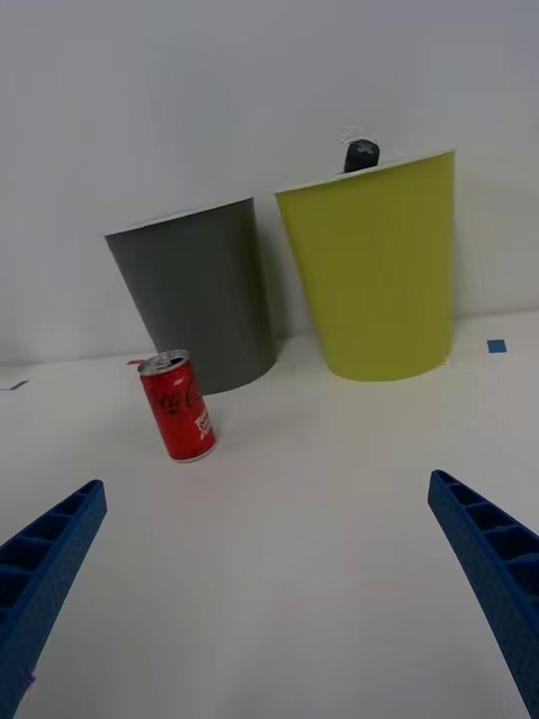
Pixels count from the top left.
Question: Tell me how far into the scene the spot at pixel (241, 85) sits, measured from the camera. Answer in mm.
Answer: Around 572 mm.

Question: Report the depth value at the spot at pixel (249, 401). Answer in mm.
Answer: Somewhere near 544 mm.

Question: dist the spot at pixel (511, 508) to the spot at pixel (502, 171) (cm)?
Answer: My estimate is 42.5 cm.

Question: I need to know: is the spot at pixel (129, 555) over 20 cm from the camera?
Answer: yes

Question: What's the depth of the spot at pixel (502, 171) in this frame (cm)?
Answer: Its depth is about 53.5 cm.

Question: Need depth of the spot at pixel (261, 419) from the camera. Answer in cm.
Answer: The depth is 49.6 cm.

